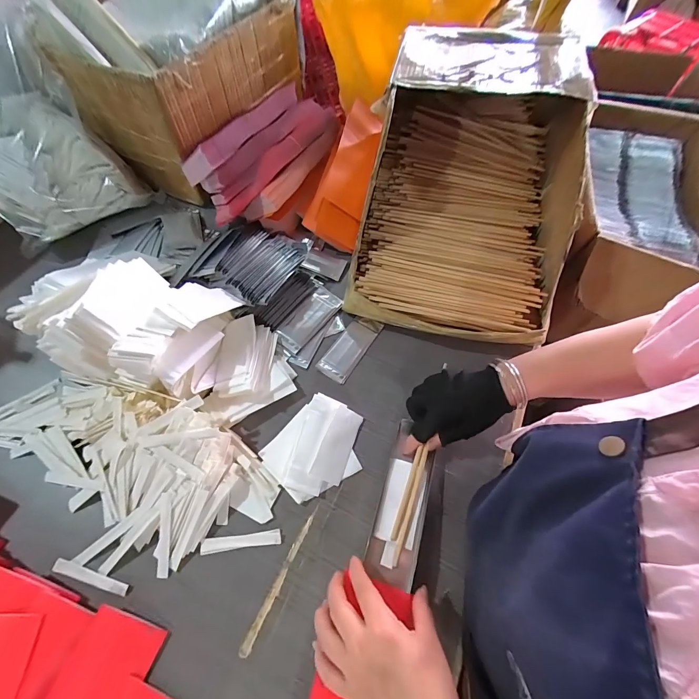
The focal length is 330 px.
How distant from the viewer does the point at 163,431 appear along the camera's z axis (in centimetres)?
39.0

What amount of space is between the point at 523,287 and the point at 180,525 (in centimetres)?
55.8

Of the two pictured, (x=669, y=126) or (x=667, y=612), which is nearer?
(x=667, y=612)

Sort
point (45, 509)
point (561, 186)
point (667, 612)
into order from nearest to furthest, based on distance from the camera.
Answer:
point (667, 612) < point (45, 509) < point (561, 186)

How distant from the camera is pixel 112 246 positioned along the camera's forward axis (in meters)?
0.60

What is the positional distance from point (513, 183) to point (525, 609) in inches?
24.05

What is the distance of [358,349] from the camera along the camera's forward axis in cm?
50.9

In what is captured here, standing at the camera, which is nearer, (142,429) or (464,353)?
(142,429)

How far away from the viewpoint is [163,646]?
1.120ft

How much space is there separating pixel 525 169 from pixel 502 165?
4.0 cm

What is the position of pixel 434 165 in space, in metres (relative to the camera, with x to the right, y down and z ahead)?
(0.147, -0.318, 0.571)

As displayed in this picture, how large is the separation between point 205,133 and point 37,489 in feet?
1.96

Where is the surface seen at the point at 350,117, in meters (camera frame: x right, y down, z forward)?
(0.002, -0.439, 0.627)

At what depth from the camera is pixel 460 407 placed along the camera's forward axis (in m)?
0.41

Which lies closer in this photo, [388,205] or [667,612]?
[667,612]

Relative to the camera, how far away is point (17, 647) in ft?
1.06

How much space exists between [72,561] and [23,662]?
0.275 ft

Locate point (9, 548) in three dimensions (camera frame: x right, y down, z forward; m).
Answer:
(-0.391, 0.229, 0.381)

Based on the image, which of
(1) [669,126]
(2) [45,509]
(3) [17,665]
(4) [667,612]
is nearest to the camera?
(4) [667,612]

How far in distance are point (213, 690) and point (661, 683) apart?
1.236 feet

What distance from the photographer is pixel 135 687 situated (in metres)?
0.32

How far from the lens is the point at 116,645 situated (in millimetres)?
335

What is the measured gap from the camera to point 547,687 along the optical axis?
198 mm
